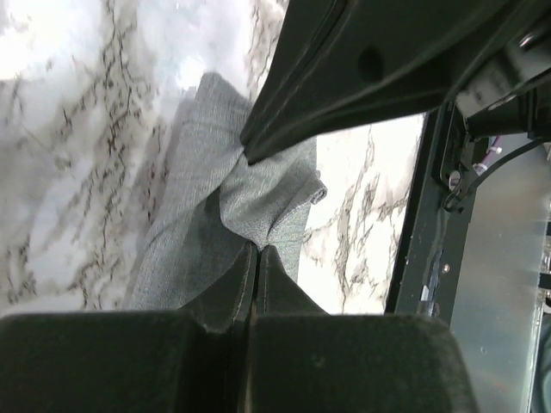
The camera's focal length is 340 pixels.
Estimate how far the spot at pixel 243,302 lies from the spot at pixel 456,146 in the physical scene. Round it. 37 centimeters or so.
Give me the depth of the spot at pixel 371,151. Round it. The spot at pixel 371,151 sits about 29 centimeters away.
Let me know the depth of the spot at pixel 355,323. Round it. The camera is 3 centimeters from the spot at pixel 355,323.
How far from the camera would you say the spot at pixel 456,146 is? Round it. Approximately 37 centimeters.
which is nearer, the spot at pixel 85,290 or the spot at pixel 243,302 I'd say the spot at pixel 243,302.
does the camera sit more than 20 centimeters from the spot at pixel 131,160 no
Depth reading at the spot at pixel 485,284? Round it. Somewhere near 47 centimeters.
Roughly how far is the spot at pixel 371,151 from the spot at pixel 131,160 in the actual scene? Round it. 20 centimeters or so.
